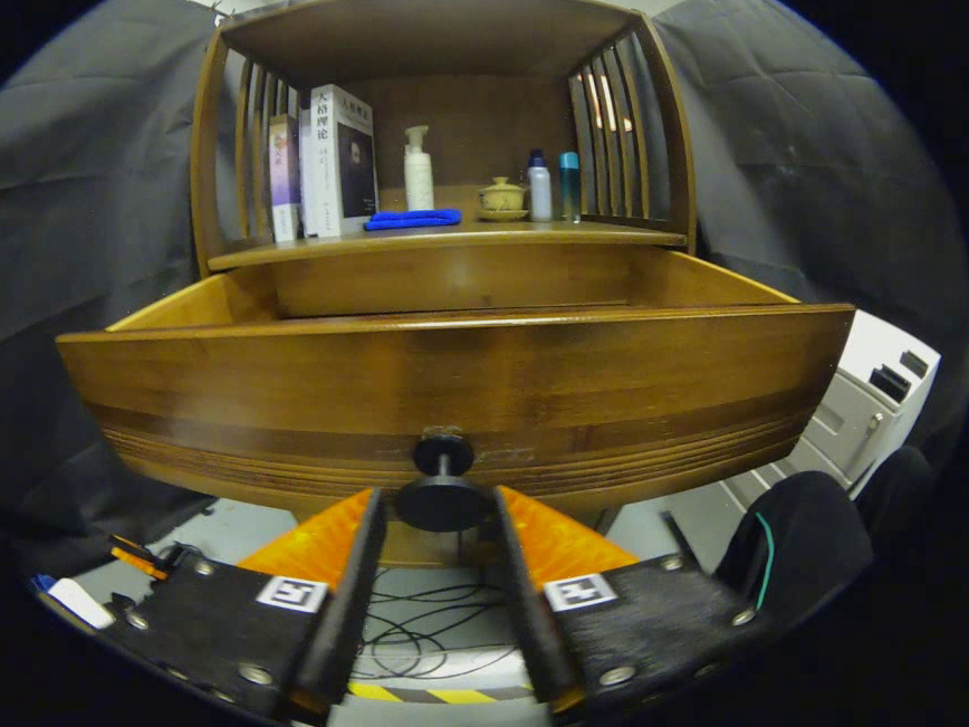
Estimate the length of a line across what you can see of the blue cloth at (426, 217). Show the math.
Physical size ≈ 14.1 cm
Edges: (367, 221), (461, 215)
Apparent size = √((461 − 367)² + (221 − 215)²) = 94 px
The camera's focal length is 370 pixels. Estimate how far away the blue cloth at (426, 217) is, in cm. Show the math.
Depth = focal length × physical size / apparent size = 370 × 14.1 / 94 = 55.5 cm
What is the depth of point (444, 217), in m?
0.511
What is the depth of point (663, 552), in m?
0.610
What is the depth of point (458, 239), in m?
0.335
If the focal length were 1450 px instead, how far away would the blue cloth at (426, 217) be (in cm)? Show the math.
Depth = focal length × physical size / apparent size = 1450 × 14.1 / 94 = 217.5 cm
